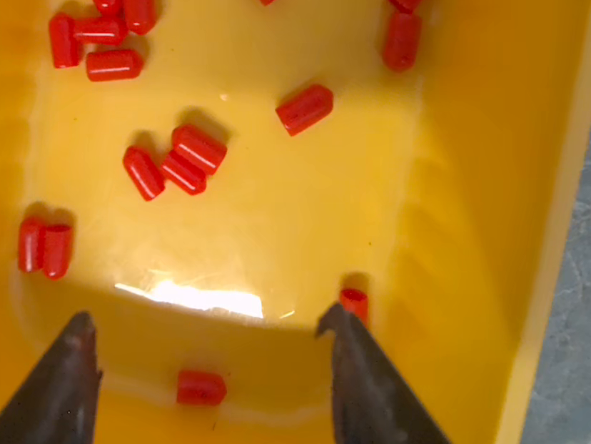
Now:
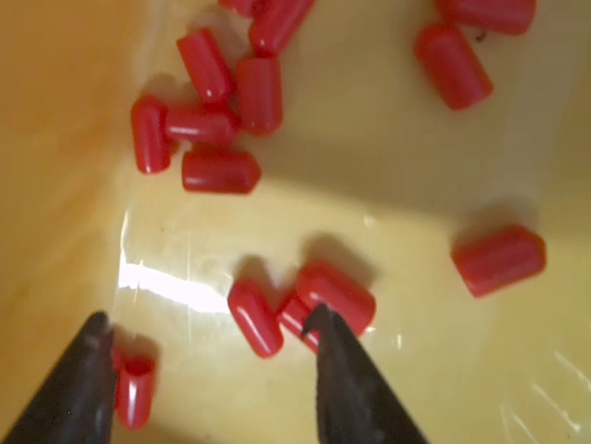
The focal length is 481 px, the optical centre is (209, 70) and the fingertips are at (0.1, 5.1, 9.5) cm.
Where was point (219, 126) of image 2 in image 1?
[112, 29]
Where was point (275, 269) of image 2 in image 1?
[159, 138]
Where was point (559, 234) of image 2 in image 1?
[342, 88]
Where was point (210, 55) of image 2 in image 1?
out of view
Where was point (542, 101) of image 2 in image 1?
out of view
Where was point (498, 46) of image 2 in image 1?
out of view
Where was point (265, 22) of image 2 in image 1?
out of view
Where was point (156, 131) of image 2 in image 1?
[67, 36]
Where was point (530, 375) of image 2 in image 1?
[335, 194]
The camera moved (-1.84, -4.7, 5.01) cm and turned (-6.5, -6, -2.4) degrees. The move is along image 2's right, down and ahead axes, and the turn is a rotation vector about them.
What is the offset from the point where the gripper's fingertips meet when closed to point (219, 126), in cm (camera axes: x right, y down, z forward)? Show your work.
Match in image 1: (112, 29)
Lens distortion: small
Without the rotation = (112, 29) rotated by (6.5, 6, 2.4) degrees = (165, -29)
Shift in y = -29 - 126 = -155 px
Pixels from centre = -29 - 70 = -99 px
Depth = (focal length * move down - pixels from centre * move ahead) / shift = (481 * (-4.7) - (-99) * 5.01) / (-155) = (-2260.7 - (-495.99)) / (-155) = -1764.71 / (-155) = 11.4 cm
Right of the camera = (x - centre x) * depth / focal length = (219 - 209) * 11.4 / 481 = 0.2 cm
Down from the camera = (y - centre y) * depth / focal length = (126 - 70) * 11.4 / 481 = 1.3 cm
From the fingertips = (right, down, depth) - fingertips = (0.2, 1.3, 11.4) - (0.1, 5.1, 9.5) = (0.1, -3.8, 1.9) cm
Between the fingers? no
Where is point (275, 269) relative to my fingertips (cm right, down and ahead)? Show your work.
Match in image 1: (159, 138)
Lens distortion: small
Without the rotation = (159, 138) rotated by (6.5, 6, 2.4) degrees = (208, 82)
Shift in y = 82 - 269 = -187 px
Pixels from centre = 82 - 70 = 12 px
Depth = (focal length * move down - pixels from centre * move ahead) / shift = (481 * (-4.7) - 12 * 5.01) / (-187) = (-2260.7 - 60.12) / (-187) = -2320.82 / (-187) = 12.4 cm
Right of the camera: about 1.7 cm
Down from the camera: about 4.8 cm
From the fingertips = (right, down, depth) - fingertips = (1.7, 4.8, 12.4) - (0.1, 5.1, 9.5) = (1.6, -0.3, 2.9) cm
Between the fingers? no
